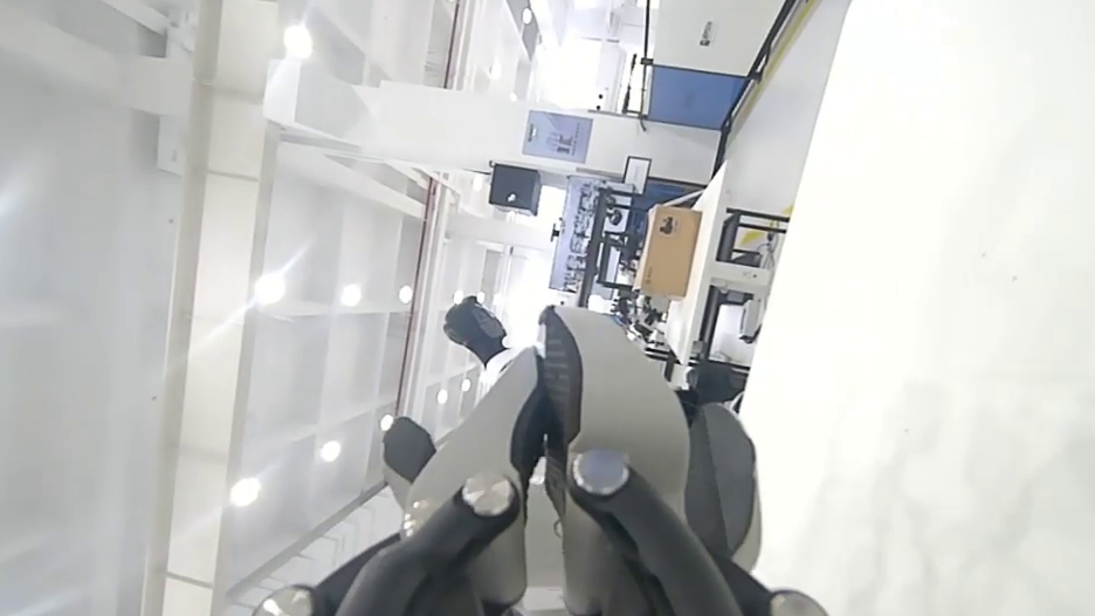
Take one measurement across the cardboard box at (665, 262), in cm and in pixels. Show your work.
Actual size ≈ 28.1 cm
Opposite edges: (659, 295), (676, 206)
Apparent size = √((676 - 659)² + (295 - 206)²) = 91 px
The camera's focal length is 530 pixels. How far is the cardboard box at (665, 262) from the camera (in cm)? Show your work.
Depth = focal length × actual size / apparent size = 530 × 28.1 / 91 = 163.7 cm
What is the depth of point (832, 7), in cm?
252.1
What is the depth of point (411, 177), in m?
5.35
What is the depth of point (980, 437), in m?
0.23
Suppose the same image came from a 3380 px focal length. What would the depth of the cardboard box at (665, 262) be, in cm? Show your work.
Depth = focal length × actual size / apparent size = 3380 × 28.1 / 91 = 1043.7 cm
